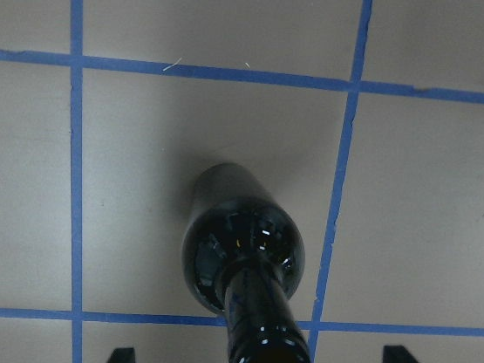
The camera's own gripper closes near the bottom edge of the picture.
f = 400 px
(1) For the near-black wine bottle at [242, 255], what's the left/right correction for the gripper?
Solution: Left by 0.003 m.
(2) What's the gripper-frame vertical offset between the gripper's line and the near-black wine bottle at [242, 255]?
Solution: Up by 0.030 m.
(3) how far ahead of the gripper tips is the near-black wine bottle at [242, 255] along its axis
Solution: 0.049 m.
